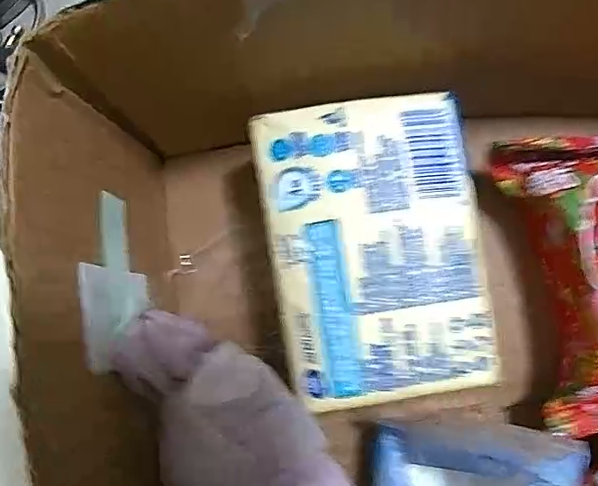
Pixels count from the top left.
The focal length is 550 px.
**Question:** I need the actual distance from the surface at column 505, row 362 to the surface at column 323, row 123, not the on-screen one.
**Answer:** 0.108 m

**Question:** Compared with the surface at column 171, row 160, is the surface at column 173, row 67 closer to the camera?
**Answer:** Yes

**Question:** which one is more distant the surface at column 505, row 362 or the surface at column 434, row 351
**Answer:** The surface at column 505, row 362

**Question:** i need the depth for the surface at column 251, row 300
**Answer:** 0.196 m

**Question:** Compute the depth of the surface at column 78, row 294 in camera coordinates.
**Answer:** 0.130 m

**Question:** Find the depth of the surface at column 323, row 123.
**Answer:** 0.155 m

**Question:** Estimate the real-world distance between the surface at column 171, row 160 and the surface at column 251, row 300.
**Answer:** 0.061 m

